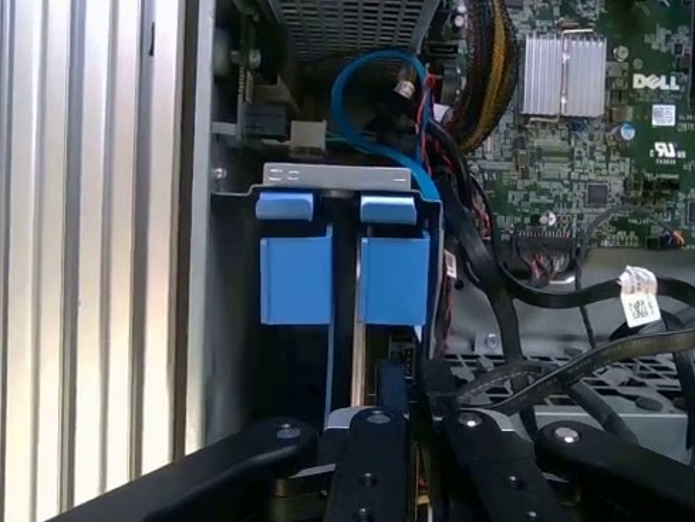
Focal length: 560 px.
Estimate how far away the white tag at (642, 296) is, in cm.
19.2
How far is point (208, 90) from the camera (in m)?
0.15
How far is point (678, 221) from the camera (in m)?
0.31
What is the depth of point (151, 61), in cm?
32.2
